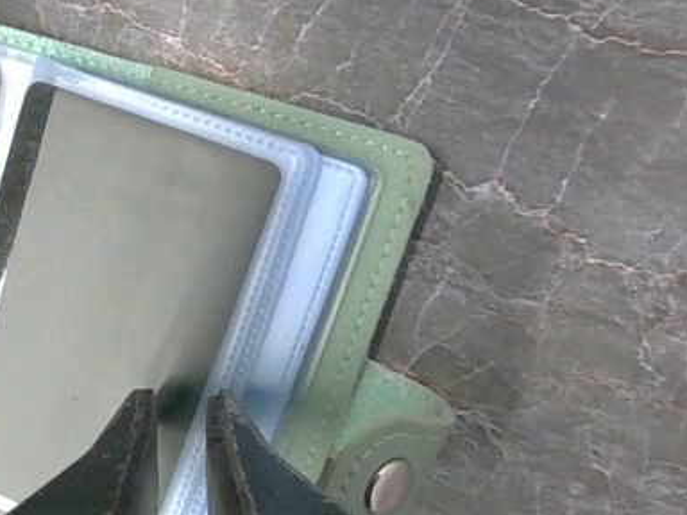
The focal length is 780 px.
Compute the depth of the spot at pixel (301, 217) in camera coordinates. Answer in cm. 14.9 centimetres.
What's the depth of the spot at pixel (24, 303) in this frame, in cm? 15.5 centimetres.
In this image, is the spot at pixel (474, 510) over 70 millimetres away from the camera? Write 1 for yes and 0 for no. 1
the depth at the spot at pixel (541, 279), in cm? 15.2 centimetres.
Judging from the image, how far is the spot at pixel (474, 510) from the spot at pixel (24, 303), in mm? 101 millimetres.
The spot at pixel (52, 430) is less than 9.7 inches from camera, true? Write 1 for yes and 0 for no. 1
